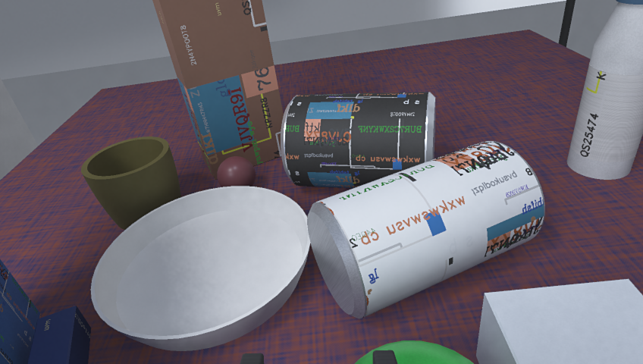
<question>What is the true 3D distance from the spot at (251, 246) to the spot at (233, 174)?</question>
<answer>72mm</answer>
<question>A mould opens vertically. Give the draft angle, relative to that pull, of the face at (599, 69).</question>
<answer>1 degree</answer>
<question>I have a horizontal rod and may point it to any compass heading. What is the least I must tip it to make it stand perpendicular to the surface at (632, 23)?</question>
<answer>17 degrees</answer>
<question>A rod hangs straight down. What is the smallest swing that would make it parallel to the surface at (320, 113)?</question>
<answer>62 degrees</answer>
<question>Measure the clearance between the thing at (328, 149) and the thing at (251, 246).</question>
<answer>18mm</answer>
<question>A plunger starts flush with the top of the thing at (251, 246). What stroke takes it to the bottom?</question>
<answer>17mm</answer>
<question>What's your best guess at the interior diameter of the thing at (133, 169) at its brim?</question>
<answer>57mm</answer>
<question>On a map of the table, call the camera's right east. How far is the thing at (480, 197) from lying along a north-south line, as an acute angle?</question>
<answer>70 degrees</answer>
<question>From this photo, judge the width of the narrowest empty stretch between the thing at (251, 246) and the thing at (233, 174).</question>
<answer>11mm</answer>
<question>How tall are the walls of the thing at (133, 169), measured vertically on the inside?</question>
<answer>46mm</answer>
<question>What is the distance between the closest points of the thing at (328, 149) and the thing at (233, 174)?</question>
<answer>33mm</answer>
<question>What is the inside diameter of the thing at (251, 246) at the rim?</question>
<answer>133mm</answer>
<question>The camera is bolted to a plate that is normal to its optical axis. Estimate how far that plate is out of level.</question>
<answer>57 degrees</answer>
